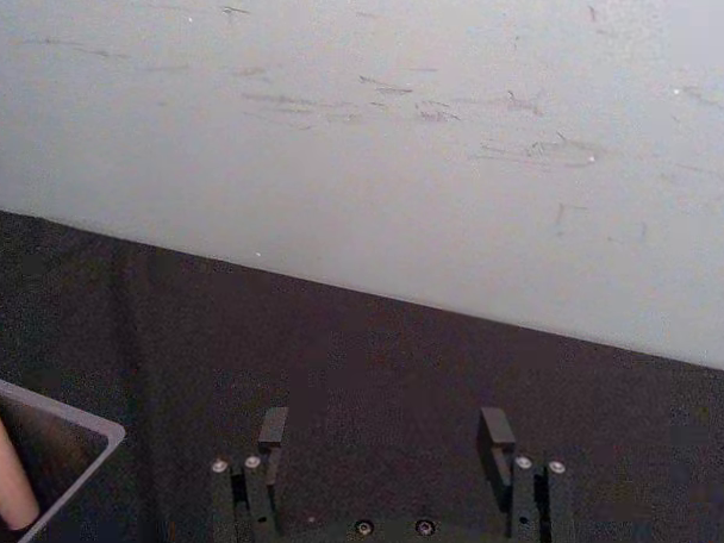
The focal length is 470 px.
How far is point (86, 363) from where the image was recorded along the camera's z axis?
330mm

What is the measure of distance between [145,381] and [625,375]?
361 millimetres

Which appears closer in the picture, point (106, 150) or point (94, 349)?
point (94, 349)

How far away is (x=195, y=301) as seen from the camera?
39.9 cm

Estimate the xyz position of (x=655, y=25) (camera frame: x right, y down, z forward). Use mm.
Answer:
(182, -153, 289)

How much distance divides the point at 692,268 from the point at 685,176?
7.6 cm

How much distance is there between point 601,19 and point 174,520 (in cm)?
38.7

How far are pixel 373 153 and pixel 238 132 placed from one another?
4.61 inches

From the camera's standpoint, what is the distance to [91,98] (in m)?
0.41

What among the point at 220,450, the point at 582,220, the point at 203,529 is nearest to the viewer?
the point at 203,529

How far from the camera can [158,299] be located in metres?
0.40

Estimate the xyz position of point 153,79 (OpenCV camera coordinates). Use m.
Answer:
(-0.175, -0.161, 0.391)

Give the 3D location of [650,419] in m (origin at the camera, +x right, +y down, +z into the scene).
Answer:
(0.207, 0.106, 0.333)

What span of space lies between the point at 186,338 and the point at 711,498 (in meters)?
0.37

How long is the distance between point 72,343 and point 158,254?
0.433ft

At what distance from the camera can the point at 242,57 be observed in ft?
1.19

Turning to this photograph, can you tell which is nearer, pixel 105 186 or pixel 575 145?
pixel 575 145

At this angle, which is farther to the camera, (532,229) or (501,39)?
(532,229)

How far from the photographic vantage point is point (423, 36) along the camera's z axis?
0.32m

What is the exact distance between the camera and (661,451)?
310 millimetres

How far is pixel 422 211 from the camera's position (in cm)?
39.0

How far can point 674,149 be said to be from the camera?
12.60 inches

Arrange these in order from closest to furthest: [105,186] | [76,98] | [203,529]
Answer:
[203,529]
[76,98]
[105,186]
